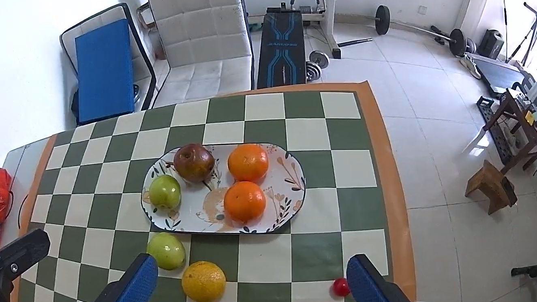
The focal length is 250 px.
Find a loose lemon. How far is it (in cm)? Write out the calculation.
Pixel: (204, 283)
Opposite edges: (183, 271), (224, 292)
Size in the image = √((224 - 183)² + (292 - 271)²) = 46 px
Real size ≈ 6.1 cm
Depth = focal length · real size / size in the image = 250 · 6.1 / 46 = 33.2 cm
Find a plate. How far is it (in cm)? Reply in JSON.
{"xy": [295, 191], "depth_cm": 38.3}
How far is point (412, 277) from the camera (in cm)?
31.4
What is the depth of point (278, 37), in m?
1.456
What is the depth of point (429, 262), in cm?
93.3
